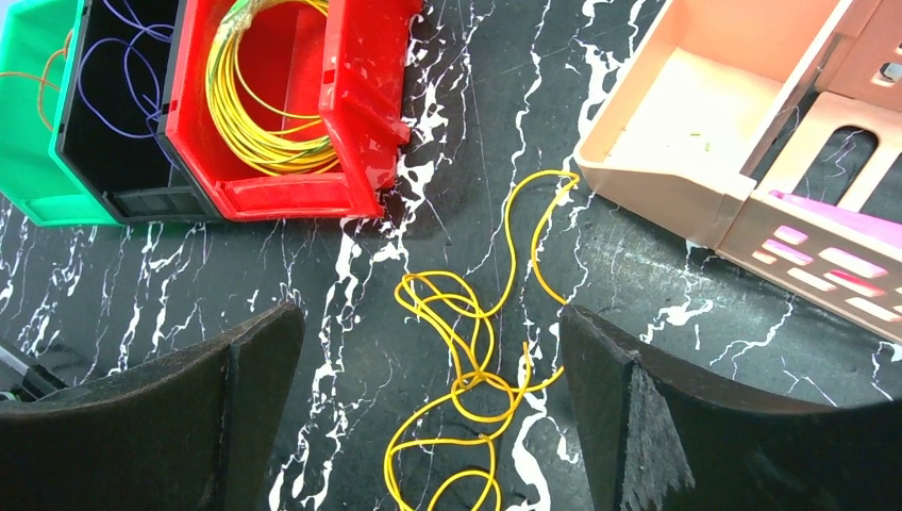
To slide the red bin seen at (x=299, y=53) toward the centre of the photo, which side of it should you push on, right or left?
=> left
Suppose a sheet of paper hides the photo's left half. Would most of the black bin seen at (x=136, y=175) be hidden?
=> yes
